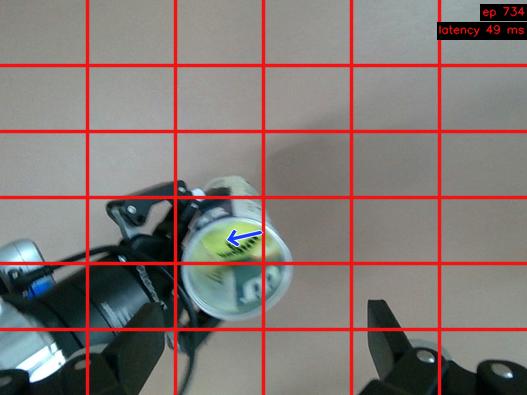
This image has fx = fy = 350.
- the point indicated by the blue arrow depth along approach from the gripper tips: 10.5 cm
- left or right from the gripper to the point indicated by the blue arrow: left
